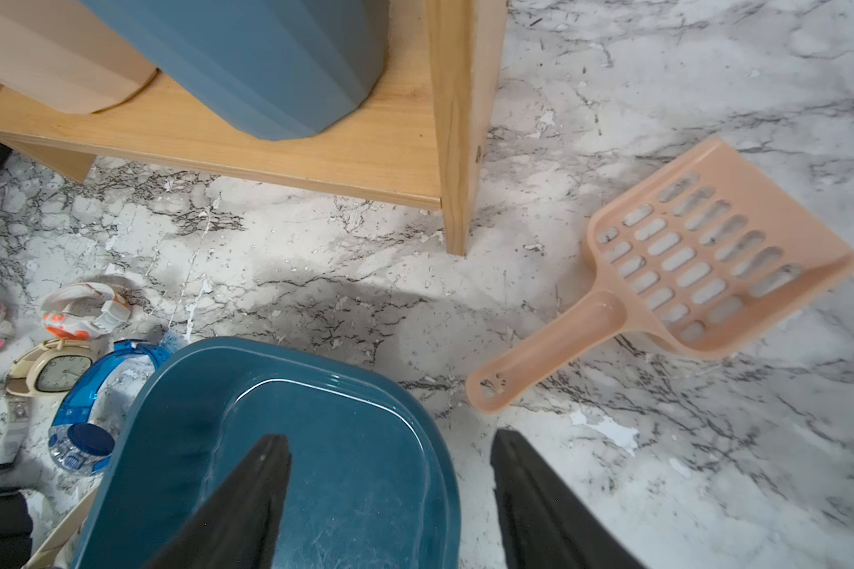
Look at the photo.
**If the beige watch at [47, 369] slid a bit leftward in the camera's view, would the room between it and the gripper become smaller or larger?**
Larger.

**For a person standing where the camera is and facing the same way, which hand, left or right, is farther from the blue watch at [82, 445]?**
Right.

